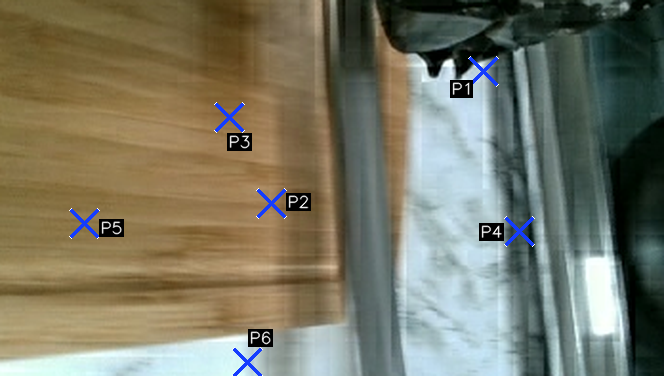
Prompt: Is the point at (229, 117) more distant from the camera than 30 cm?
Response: no

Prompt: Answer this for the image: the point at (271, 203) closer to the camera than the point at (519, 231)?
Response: yes

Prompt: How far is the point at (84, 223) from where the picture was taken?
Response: 15.3 cm

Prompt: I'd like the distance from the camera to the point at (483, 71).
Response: 34.4 cm

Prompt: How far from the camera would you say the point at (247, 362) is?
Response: 20.3 cm

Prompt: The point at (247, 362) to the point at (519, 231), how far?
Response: 20.2 cm

